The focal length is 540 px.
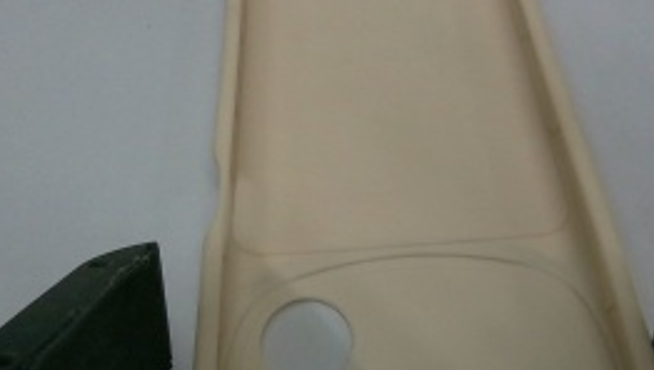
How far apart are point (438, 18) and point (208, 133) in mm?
71

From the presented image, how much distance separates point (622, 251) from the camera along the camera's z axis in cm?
9.5

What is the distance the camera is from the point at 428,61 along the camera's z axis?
0.146m

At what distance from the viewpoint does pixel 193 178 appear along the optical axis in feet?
0.431

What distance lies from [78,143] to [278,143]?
5.0 cm

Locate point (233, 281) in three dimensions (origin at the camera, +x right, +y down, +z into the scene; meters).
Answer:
(-0.017, 0.018, 0.100)

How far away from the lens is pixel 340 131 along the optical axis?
0.446ft

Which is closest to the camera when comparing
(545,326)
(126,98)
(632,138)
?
(545,326)

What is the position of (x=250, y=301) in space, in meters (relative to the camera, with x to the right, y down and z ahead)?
(-0.014, 0.021, 0.098)

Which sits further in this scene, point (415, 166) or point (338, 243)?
point (415, 166)

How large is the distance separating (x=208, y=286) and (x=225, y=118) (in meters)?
0.053

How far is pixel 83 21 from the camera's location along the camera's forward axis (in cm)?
16.6

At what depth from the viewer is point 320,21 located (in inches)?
6.21

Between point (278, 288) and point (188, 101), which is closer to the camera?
point (278, 288)

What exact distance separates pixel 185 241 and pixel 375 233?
1.60 inches

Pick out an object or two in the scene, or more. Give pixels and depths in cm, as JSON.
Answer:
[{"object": "beige phone case", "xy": [420, 243], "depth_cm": 10.1}]

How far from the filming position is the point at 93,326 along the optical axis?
0.070 metres

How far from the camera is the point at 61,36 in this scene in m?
0.163
